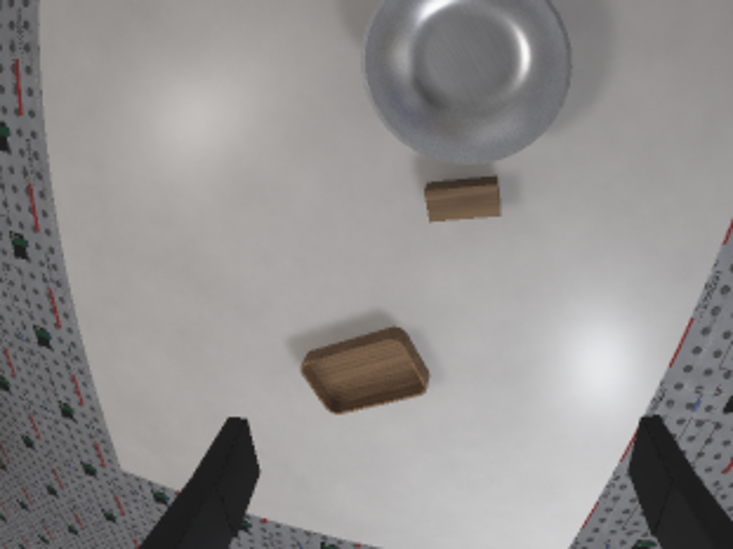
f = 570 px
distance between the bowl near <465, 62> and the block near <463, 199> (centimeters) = 9.3
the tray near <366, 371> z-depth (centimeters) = 50.0
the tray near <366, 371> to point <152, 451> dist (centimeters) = 34.3
